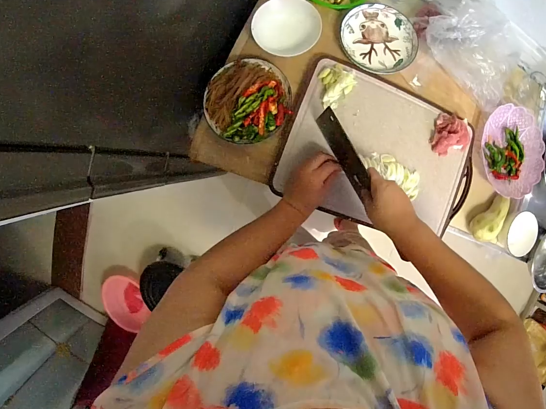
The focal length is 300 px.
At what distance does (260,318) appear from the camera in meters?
0.268

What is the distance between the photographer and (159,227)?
1.511 meters

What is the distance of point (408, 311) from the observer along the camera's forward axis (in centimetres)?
27.5

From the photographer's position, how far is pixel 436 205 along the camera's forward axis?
58.1cm

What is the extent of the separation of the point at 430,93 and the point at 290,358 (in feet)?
1.998

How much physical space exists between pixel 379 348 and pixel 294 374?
0.282 ft

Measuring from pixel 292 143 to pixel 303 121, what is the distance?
0.048 metres

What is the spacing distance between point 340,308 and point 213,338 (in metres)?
0.128

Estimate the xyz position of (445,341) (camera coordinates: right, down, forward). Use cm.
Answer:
(16.7, 14.4, 24.1)

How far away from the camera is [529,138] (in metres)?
0.563

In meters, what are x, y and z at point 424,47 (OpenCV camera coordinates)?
(0.324, -0.350, 0.528)

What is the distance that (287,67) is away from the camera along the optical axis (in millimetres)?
577

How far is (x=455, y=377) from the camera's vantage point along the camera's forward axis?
7.90 inches

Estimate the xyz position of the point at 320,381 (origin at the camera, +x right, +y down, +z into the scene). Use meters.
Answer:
(0.032, 0.147, 0.212)

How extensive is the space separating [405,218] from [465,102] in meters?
0.399

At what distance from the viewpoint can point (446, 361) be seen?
219mm

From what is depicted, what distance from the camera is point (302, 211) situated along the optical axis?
52.7 centimetres
